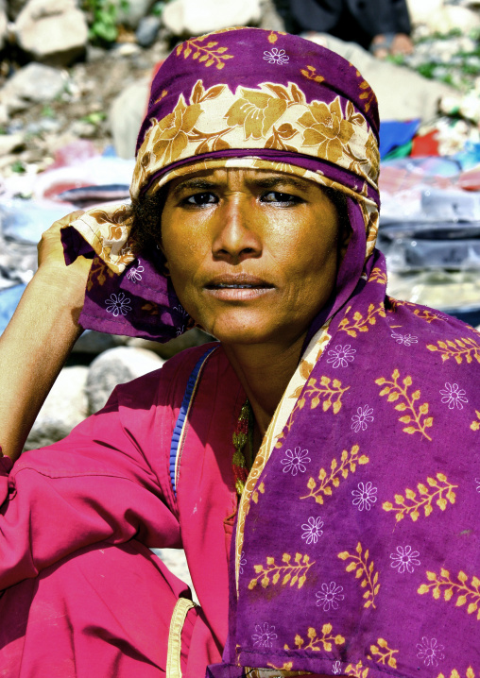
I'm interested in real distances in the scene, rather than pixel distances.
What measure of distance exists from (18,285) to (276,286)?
2.36m

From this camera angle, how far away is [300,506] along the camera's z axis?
1556 mm

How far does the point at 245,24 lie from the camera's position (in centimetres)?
850

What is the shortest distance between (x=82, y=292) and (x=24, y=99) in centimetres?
702

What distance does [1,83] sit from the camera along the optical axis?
8852 mm

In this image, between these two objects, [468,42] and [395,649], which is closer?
[395,649]

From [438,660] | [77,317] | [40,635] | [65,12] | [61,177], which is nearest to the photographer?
[438,660]

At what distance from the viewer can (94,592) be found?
1724mm

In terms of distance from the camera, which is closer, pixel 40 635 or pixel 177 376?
pixel 40 635

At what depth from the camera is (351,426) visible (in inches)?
60.9

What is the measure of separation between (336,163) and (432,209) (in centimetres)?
282

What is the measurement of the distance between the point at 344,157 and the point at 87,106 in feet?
23.7

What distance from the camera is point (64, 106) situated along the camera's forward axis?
8180 millimetres

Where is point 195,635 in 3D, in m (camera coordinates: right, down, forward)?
(-0.11, 0.73, 1.79)

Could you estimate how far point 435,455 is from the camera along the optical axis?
1.45 meters

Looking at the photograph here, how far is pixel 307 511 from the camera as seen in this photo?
155 cm

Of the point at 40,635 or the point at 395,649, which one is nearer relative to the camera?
the point at 395,649

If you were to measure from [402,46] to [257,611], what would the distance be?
828 centimetres

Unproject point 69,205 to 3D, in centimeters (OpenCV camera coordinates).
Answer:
(-99, -77, 421)

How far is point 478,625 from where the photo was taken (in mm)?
1364

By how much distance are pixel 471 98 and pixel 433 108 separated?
424 millimetres

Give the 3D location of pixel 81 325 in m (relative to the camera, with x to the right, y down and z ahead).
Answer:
(-0.43, -0.04, 1.97)

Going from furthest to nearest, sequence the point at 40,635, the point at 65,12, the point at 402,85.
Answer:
the point at 65,12, the point at 402,85, the point at 40,635
